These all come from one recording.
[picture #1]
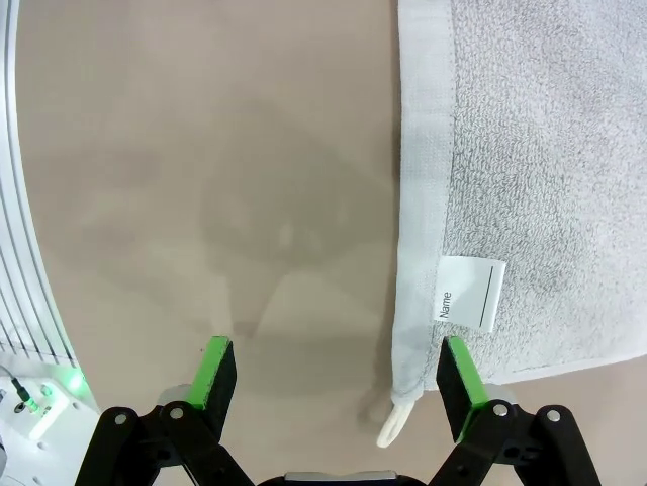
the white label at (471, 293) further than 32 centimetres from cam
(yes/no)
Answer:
no
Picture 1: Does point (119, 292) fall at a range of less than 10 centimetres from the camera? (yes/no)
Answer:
no
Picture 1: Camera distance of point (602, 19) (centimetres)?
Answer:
Its depth is about 9.7 centimetres.
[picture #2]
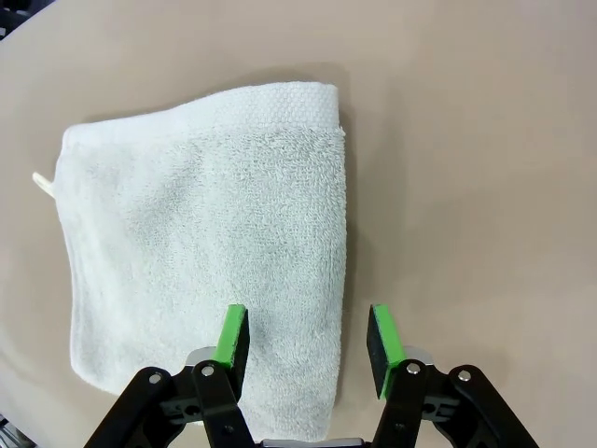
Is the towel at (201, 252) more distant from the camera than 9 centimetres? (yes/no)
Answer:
yes
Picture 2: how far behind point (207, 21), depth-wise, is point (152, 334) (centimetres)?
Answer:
Looks like 3.6 centimetres.
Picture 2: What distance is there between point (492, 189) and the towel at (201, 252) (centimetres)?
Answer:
Roughly 14.8 centimetres in a straight line.
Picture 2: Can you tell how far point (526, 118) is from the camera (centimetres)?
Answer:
About 13.0 centimetres.
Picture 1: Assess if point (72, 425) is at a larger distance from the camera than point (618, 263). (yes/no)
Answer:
yes
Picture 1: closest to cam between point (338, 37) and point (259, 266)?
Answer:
The closer one is point (338, 37).
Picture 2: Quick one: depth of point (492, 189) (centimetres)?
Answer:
The camera is 14.2 centimetres from point (492, 189).
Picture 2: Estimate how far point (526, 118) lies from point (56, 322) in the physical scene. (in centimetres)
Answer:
It comes to 38.1 centimetres.
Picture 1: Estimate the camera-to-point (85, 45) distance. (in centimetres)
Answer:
That's 10.6 centimetres.
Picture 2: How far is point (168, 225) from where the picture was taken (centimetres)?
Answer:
17.2 centimetres.
